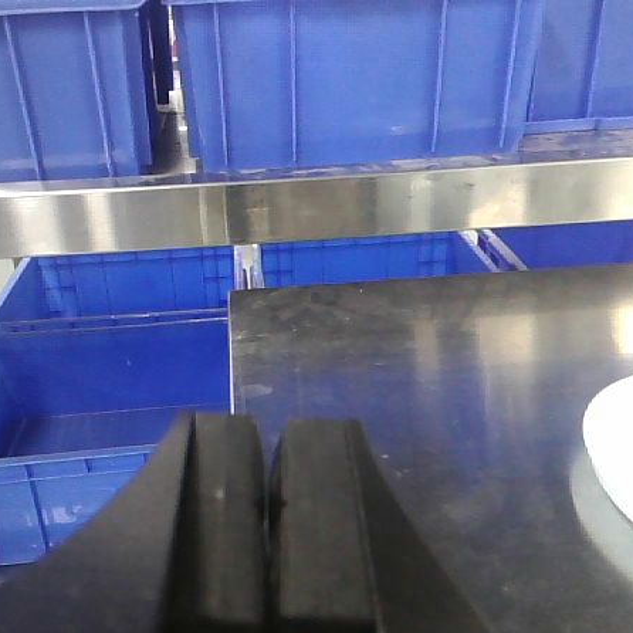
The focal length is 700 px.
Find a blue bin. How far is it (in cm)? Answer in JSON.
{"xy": [298, 84], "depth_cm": 63.1}
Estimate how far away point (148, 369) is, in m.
1.180
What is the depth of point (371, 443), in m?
0.439
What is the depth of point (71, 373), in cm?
117.6
